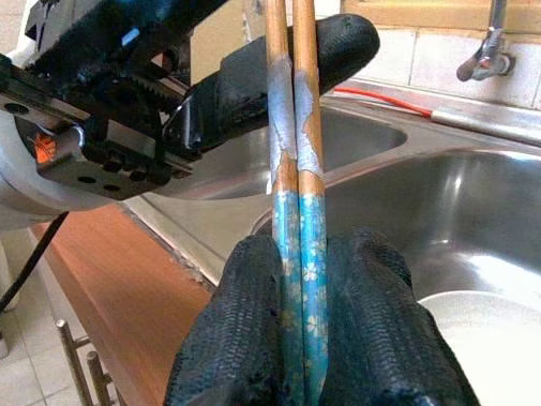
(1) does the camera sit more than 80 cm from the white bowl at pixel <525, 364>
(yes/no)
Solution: no
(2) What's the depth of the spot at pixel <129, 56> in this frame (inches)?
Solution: approximately 4.3 in
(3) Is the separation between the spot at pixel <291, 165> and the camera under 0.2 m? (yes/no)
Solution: yes
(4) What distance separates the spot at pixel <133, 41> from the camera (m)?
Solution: approximately 0.105 m
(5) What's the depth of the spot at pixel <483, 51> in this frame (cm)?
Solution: approximately 52.5 cm
